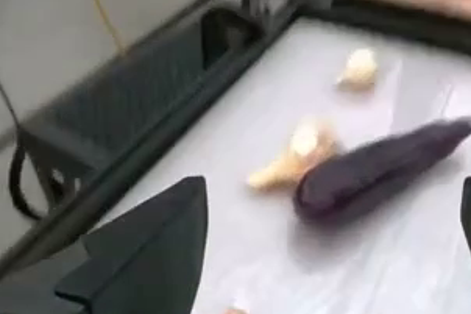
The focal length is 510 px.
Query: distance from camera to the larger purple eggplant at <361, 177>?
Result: Its depth is about 328 millimeters.
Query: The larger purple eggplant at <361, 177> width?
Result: About 36 millimeters, judging by the image.
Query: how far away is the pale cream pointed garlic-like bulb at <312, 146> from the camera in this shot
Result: The pale cream pointed garlic-like bulb at <312, 146> sits about 353 millimeters away.
